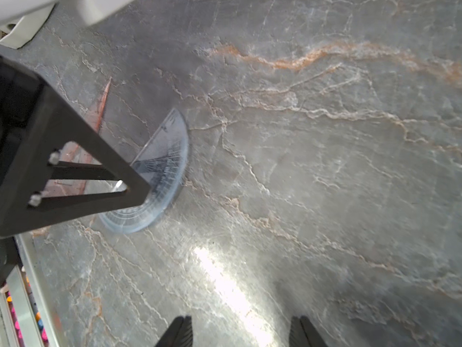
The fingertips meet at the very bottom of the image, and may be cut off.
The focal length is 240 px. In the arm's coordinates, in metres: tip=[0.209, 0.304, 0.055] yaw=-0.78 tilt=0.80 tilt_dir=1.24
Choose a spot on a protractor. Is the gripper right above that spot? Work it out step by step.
Protractor: pixel (159, 169)
Where the gripper would land: (274, 309)
Gap right in the image ≈ -0.089 m
Gap up in the image ≈ 0.087 m
Image right, in the arm's axes = (cos(yaw), sin(yaw)) = (cos(-0.78), sin(-0.78)) = (0.711, -0.703)
Image up, in the arm's axes = (-sin(yaw), cos(yaw)) = (0.703, 0.711)
Move = gap right × image right + gap up × image up = -0.089 × (0.711, -0.703) + 0.087 × (0.703, 0.711) = (-0.002, 0.124) m
New position = tip + move = (0.209, 0.304) + (-0.002, 0.124) = (0.207, 0.428) m
Distance to move = √((-0.002)² + 0.124²) = 0.124 m
Lined up (within 0.02 m)? 0.124 ≥ 0.02, so no
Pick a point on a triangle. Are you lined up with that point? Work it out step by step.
Triangle: pixel (96, 116)
Where the gripper would land: (274, 309)
Gap right in the image ≈ -0.172 m
Gap up in the image ≈ 0.149 m
Image right, in the arm's axes = (cos(yaw), sin(yaw)) = (cos(-0.78), sin(-0.78)) = (0.711, -0.703)
Image up, in the arm's axes = (-sin(yaw), cos(yaw)) = (0.703, 0.711)
Move = gap right × image right + gap up × image up = -0.172 × (0.711, -0.703) + 0.149 × (0.703, 0.711) = (-0.018, 0.227) m
New position = tip + move = (0.209, 0.304) + (-0.018, 0.227) = (0.191, 0.531) m
Distance to move = √((-0.018)² + 0.227²) = 0.228 m
Lined up (within 0.02 m)? 0.228 ≥ 0.02, so no
